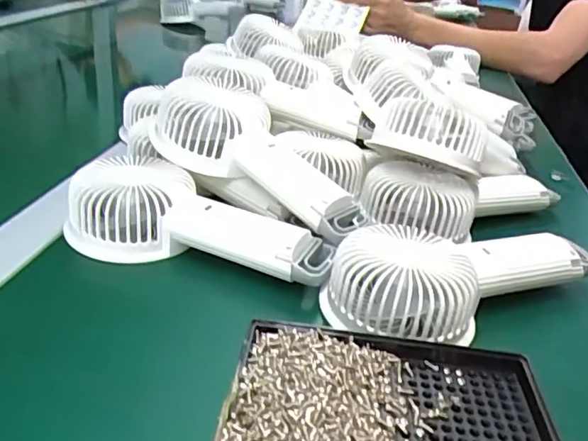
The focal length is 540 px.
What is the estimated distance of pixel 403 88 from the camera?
44.8cm

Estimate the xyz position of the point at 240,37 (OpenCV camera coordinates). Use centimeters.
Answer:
(-6.1, -20.6, 61.4)

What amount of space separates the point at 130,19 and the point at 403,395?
171.3cm

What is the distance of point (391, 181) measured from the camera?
390mm

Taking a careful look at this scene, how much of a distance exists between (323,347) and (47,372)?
21.9 centimetres

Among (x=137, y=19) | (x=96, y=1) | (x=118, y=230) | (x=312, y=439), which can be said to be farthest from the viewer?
(x=137, y=19)

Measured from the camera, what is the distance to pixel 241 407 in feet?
0.73

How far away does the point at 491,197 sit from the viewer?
0.41m

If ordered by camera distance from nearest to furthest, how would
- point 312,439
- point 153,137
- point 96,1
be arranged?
1. point 312,439
2. point 153,137
3. point 96,1

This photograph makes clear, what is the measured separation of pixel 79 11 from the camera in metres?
1.06

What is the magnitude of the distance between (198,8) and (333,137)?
0.65 metres

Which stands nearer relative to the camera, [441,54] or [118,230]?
[118,230]

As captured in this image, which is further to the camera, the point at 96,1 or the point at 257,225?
the point at 96,1

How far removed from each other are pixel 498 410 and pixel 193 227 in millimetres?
196

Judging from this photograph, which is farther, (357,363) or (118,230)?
(118,230)

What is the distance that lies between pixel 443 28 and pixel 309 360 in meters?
0.85

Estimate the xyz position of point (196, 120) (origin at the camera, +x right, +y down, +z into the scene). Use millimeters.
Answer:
(-67, -69, 376)

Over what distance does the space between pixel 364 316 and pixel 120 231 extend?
6.23 inches

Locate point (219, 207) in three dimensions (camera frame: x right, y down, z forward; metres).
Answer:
(-0.048, -0.008, 0.350)

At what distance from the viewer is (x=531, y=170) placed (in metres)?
0.55

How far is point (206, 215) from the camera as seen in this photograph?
33.9 centimetres

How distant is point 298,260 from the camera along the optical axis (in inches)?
12.61

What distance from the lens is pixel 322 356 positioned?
250 millimetres
